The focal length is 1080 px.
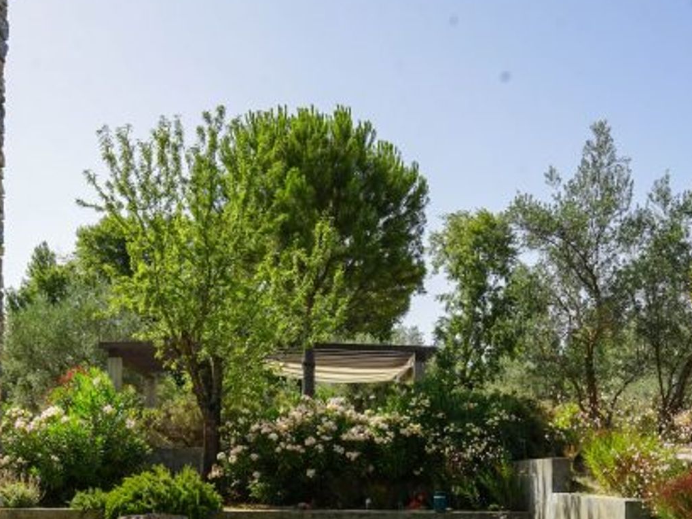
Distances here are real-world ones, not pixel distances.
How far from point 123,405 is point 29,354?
59.8 ft

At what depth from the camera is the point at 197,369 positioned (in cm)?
1639

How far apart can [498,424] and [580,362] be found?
792 centimetres

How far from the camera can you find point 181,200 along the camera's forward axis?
16960 mm

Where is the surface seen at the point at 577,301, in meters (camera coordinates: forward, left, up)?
(22.34, -4.82, -0.88)

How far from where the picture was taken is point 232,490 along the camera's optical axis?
50.2ft

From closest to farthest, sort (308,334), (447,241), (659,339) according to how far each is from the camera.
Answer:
(308,334) < (659,339) < (447,241)

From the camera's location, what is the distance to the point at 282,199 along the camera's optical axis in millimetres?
26716

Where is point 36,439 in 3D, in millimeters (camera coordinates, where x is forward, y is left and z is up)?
(14772, 4221, -2452)

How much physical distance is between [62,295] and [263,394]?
3000 centimetres

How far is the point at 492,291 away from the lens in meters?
27.8

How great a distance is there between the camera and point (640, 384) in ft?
80.5

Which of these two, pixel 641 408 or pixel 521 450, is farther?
pixel 641 408

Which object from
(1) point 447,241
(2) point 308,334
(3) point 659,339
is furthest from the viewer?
(1) point 447,241

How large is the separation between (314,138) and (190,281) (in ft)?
42.0

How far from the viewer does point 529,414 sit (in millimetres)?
15887

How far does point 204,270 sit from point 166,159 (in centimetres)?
205

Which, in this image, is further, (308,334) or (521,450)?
(308,334)

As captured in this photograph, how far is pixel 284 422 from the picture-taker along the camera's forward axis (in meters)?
15.1

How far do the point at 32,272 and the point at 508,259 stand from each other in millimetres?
30727

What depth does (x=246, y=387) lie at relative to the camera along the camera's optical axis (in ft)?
55.4

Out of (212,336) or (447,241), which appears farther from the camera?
(447,241)

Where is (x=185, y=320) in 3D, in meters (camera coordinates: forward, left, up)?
(15.95, 2.36, -0.90)
